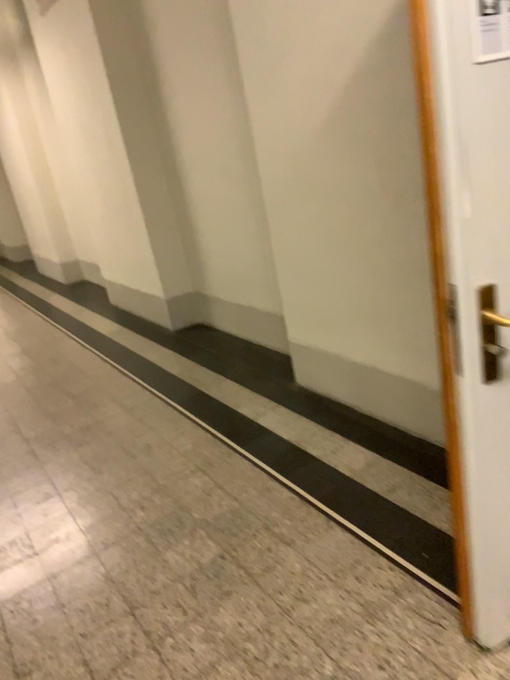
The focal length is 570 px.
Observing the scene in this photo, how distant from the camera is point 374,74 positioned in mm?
2162

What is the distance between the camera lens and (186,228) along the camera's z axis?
15.5ft

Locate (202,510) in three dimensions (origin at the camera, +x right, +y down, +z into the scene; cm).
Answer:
(-23, 77, 247)

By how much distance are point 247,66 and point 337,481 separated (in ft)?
6.62

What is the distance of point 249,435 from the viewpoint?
3.00 metres

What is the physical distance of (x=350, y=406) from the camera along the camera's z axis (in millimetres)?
3068

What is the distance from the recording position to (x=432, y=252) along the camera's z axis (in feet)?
4.13

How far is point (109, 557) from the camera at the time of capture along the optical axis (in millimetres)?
2293

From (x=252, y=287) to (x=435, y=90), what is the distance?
2.90 metres

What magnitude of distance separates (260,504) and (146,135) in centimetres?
322

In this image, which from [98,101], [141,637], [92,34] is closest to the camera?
[141,637]

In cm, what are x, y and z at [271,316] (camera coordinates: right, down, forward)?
(12, -11, 390)

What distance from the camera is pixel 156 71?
13.8 feet

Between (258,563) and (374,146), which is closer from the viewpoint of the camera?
(258,563)

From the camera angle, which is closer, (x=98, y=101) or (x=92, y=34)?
(x=92, y=34)

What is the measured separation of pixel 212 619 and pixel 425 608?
2.27ft

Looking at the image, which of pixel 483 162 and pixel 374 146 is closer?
pixel 483 162

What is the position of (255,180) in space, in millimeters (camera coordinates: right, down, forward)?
(8, -941, 3521)

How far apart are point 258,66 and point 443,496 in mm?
2114

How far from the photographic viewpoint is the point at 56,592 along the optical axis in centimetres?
217

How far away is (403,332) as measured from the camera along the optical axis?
8.33 feet

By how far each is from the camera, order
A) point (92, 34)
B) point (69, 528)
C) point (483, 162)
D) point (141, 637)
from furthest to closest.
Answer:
point (92, 34)
point (69, 528)
point (141, 637)
point (483, 162)

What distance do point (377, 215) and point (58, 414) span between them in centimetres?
245
